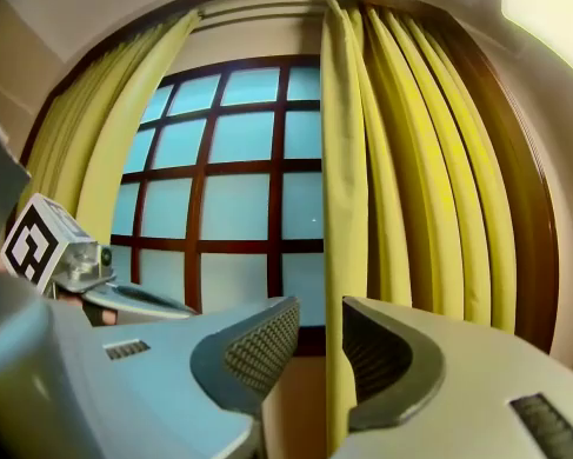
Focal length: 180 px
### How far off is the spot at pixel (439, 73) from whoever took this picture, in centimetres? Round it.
approximately 30 centimetres

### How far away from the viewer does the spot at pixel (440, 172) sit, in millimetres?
approximately 282 millimetres

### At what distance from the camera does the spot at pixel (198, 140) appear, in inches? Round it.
approximately 25 inches

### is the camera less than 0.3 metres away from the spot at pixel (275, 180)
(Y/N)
N

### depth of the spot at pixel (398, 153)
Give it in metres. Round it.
approximately 0.33 metres

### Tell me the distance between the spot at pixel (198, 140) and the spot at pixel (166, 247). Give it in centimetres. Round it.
approximately 41 centimetres

